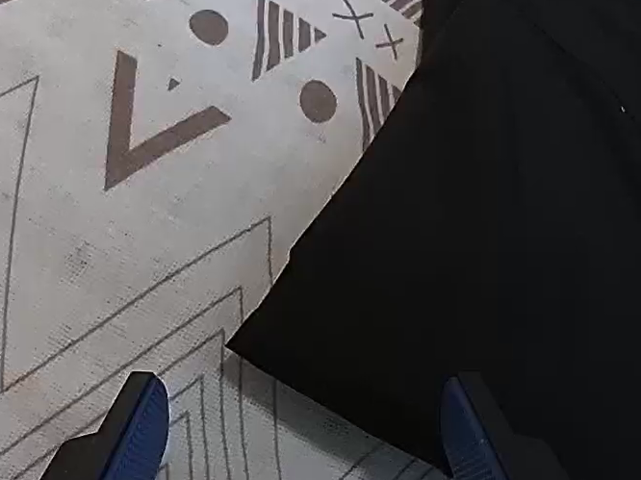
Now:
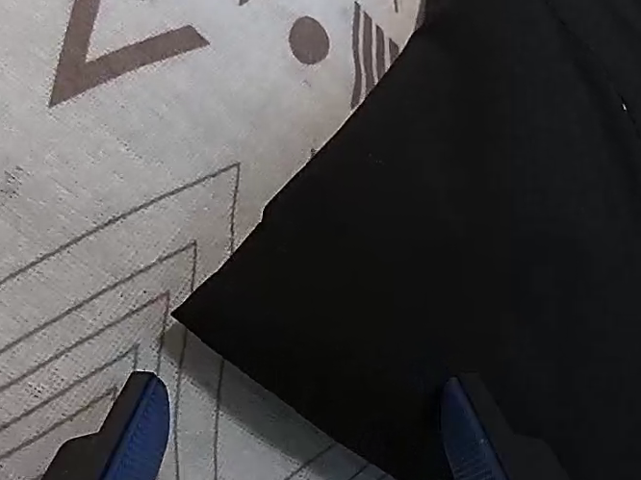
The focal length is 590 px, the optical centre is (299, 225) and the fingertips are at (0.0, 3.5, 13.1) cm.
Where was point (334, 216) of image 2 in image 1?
[351, 252]
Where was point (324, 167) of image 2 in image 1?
[340, 207]
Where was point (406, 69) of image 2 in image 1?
[406, 111]
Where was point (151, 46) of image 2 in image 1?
[182, 129]
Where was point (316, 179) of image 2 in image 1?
[333, 218]
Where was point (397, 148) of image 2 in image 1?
[401, 187]
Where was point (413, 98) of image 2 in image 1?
[411, 141]
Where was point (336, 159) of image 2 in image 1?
[349, 199]
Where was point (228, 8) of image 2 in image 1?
[243, 84]
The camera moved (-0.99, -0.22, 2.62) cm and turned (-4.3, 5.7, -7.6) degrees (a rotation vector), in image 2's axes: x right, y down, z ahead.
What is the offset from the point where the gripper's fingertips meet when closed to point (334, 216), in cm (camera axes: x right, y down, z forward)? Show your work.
In image 1: (351, 252)
Lens distortion: small
Corrected for the turn = (351, 252) rotated by (4.3, -5.7, 7.6) degrees = (291, 211)
Shift in x = 291 - 334 = -43 px
Pixels from centre = 291 - 299 = -8 px
Depth = (focal length * move right - pixels from centre * move ahead) / shift = (590 * (-0.99) - (-8) * 2.62) / (-43) = (-584.1 - (-20.96)) / (-43) = -563.14 / (-43) = 13.1 cm
Right of the camera = (x - centre x) * depth / focal length = (334 - 299) * 13.1 / 590 = 0.8 cm
Down from the camera = (y - centre y) * depth / focal length = (216 - 225) * 13.1 / 590 = -0.2 cm
From the fingertips = (right, down, depth) - fingertips = (0.8, -0.2, 13.1) - (0.0, 3.5, 13.1) = (0.8, -3.7, 0.0) cm
Between the fingers? no
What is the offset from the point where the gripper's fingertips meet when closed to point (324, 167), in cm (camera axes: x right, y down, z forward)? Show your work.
In image 1: (340, 207)
Lens distortion: small
Corrected for the turn = (340, 207) rotated by (4.3, -5.7, 7.6) degrees = (286, 164)
Shift in x = 286 - 324 = -38 px
Pixels from centre = 286 - 299 = -13 px
Depth = (focal length * move right - pixels from centre * move ahead) / shift = (590 * (-0.99) - (-13) * 2.62) / (-38) = (-584.1 - (-34.06)) / (-38) = -550.04 / (-38) = 14.5 cm
Right of the camera = (x - centre x) * depth / focal length = (324 - 299) * 14.5 / 590 = 0.6 cm
Down from the camera = (y - centre y) * depth / focal length = (167 - 225) * 14.5 / 590 = -1.4 cm
From the fingertips = (right, down, depth) - fingertips = (0.6, -1.4, 14.5) - (0.0, 3.5, 13.1) = (0.6, -4.9, 1.4) cm
Between the fingers? no
